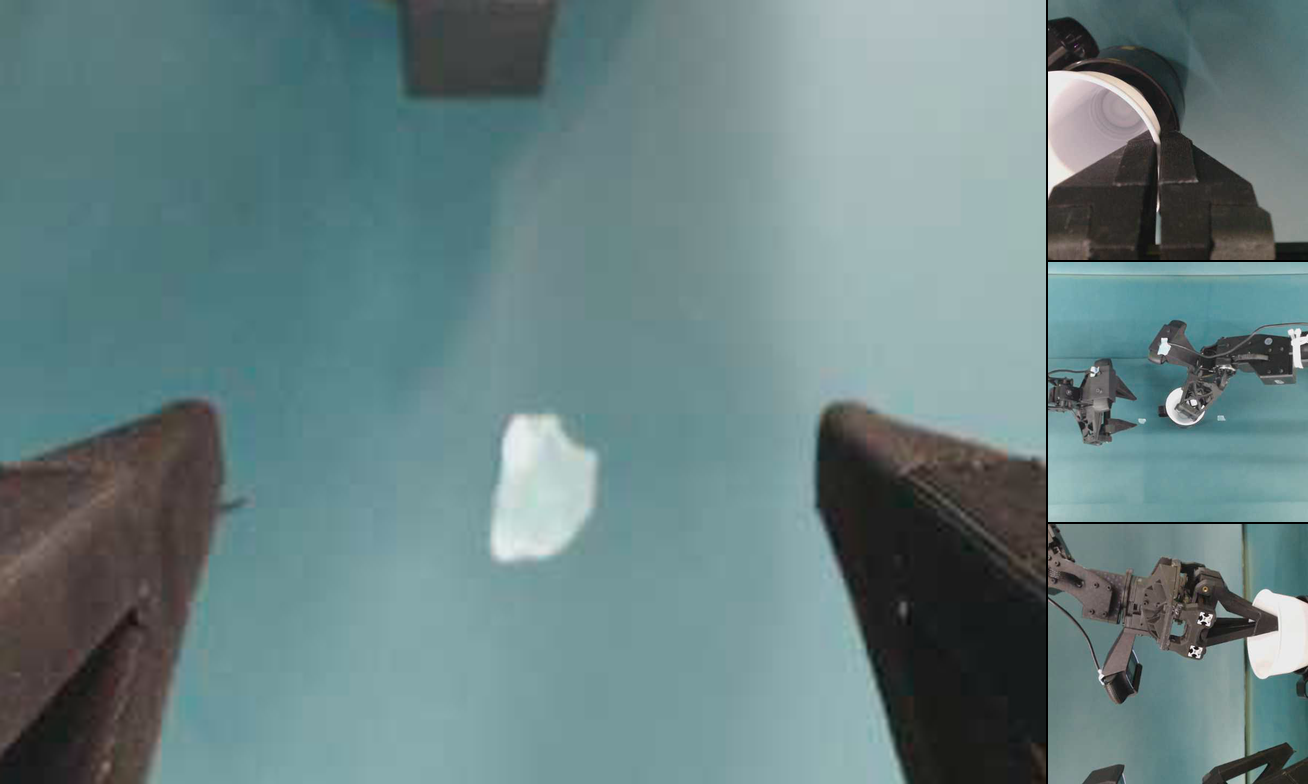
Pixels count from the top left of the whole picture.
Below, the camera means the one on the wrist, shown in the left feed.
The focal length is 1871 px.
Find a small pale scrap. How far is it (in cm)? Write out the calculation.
Location: (545, 488)
Endpoints: (538, 562), (554, 414)
Size in the image = √((554 - 538)² + (562 - 414)²) = 149 px
Physical size ≈ 1.8 cm
Distance from the camera = focal length · physical size / size in the image = 1871 · 1.8 / 149 = 22.6 cm
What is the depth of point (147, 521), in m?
0.139
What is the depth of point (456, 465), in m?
0.229
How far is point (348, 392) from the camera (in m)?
0.230
